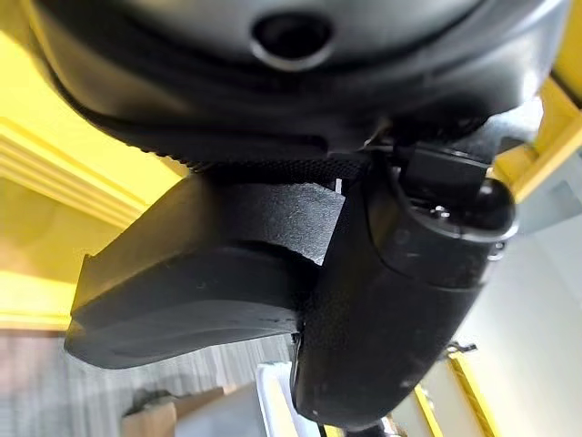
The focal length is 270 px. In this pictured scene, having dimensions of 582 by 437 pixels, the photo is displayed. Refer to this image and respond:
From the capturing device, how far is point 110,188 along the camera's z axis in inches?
13.16

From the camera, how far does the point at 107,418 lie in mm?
800

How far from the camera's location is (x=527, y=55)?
4.6 cm

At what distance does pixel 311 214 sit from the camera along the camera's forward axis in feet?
0.333

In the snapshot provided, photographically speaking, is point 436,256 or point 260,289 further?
point 260,289

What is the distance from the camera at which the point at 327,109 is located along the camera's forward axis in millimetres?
52

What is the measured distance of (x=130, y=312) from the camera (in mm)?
123

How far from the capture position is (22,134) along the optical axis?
0.803 ft

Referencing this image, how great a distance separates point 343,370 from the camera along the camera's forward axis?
90 millimetres

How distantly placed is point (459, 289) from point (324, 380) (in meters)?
0.057

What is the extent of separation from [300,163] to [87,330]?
141mm

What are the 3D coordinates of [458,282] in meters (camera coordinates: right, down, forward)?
(0.036, 0.011, 0.064)

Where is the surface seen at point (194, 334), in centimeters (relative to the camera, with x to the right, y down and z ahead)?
(-5.0, 4.7, 13.1)

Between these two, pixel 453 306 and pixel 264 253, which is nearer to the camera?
pixel 453 306

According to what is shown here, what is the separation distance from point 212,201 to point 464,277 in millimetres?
83

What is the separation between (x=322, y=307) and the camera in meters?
0.084

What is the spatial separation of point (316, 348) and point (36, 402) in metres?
0.924

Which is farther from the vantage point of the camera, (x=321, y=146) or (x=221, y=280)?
(x=221, y=280)

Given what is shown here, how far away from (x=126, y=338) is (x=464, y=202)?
0.158 m

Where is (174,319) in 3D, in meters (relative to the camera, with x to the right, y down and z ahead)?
(-0.055, 0.037, 0.121)

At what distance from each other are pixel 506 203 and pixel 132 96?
8.0 centimetres
